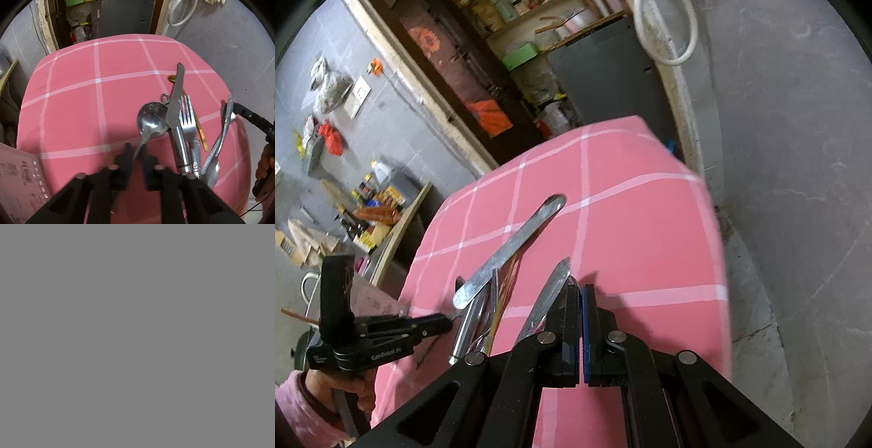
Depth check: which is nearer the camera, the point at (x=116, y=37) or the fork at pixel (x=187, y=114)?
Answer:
Going with the fork at pixel (x=187, y=114).
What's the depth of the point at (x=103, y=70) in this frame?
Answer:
About 0.161 m.
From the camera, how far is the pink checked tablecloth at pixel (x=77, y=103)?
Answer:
That's 0.138 m.
